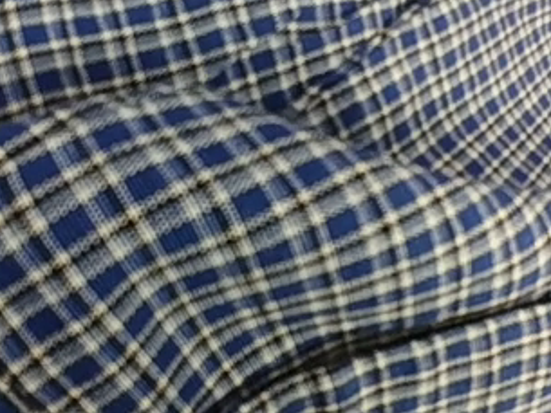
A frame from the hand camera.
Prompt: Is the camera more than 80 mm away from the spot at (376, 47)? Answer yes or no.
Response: Yes

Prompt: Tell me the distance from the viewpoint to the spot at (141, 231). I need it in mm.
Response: Roughly 86 mm

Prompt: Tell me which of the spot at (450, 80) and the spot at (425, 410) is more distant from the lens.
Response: The spot at (450, 80)

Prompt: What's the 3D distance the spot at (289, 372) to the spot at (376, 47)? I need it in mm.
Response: Roughly 62 mm

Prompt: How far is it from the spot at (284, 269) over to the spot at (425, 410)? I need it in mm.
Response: Roughly 37 mm

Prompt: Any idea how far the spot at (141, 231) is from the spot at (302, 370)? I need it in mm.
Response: Roughly 35 mm

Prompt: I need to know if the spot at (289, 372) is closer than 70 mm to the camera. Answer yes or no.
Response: No

